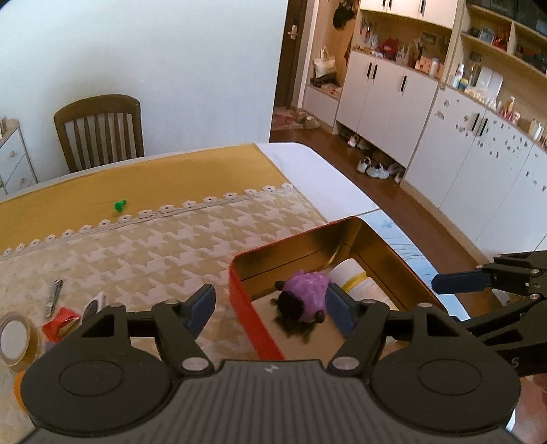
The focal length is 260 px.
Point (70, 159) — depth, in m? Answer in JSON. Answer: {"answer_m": 0.869}
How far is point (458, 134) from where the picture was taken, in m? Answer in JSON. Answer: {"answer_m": 1.333}
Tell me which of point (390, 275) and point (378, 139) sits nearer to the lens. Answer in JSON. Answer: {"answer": "point (390, 275)"}
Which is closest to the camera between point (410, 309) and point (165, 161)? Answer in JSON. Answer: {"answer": "point (410, 309)"}
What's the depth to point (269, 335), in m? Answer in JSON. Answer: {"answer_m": 0.189}
